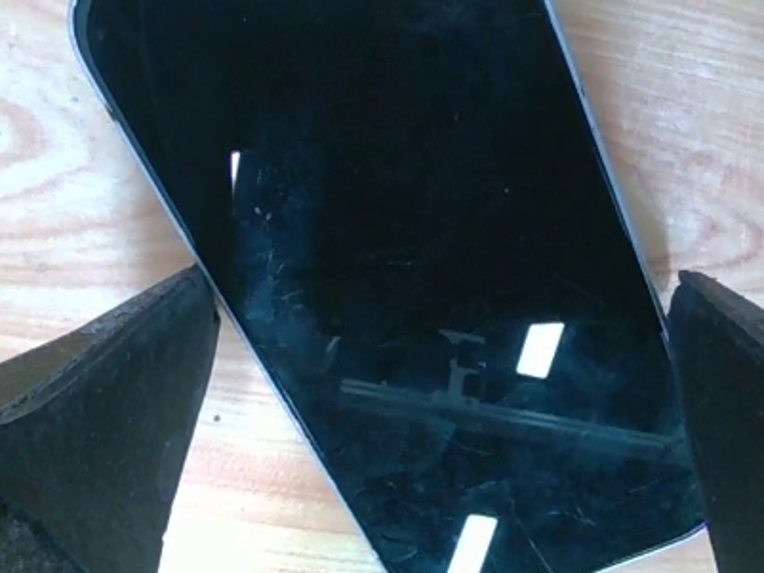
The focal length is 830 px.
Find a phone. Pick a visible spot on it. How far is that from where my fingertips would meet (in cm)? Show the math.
Where the fingertips would meet: at (439, 289), depth ≈ 14.9 cm
Phone: at (322, 46), depth ≈ 13.3 cm
Ahead = object depth − fingertip depth = 13.3 − 14.9 = -1.6 cm
Right of the fingertips ≈ -1.9 cm
Down from the fingertips ≈ -4.1 cm
Straight-line distance = √(ahead² + right² + down²) = √((-1.6)² + (-1.9)² + (-4.1)²) = 4.8 cm
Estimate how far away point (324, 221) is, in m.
0.143
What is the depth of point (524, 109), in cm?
13.9
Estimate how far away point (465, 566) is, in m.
0.172
